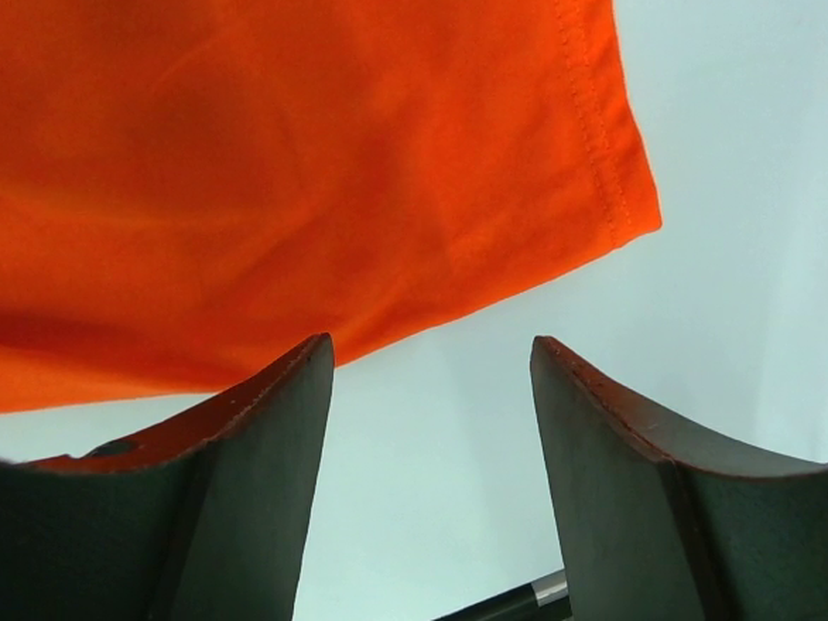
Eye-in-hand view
The fingertips would draw level with the orange cloth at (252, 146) after a forward move of 4.6 cm.
The horizontal offset in the image from the tool tip to the orange cloth is 5.0 cm to the left.
